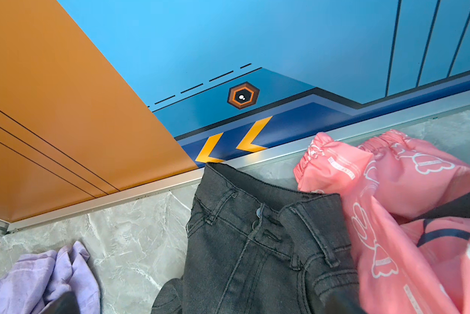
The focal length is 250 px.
Does the TCP fall short of the black jeans at [252, 272] after 3 inches along its heading? Yes or no? yes
Does the TCP fall short of the pink printed cloth at [454, 272] after 3 inches along its heading? Yes or no? no
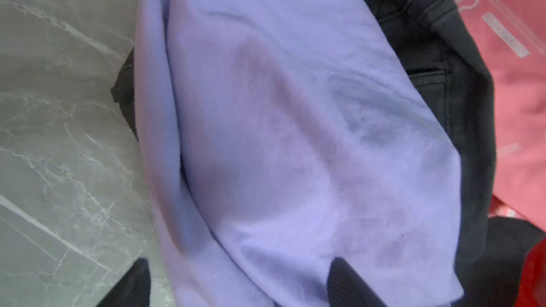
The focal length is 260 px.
Does the TCP fall short of the cloth at [280, 99] after 5 inches along its heading? Yes or no? no
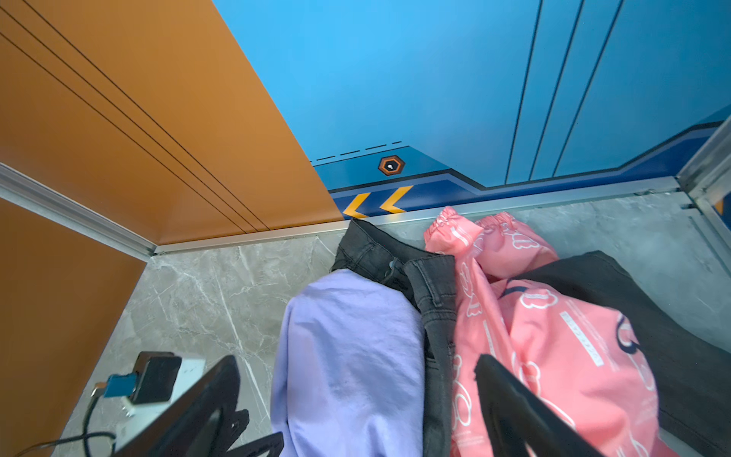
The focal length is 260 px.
Does the TCP fall short of the pink cloth at [554, 336] after 9 inches along its heading? Yes or no? no
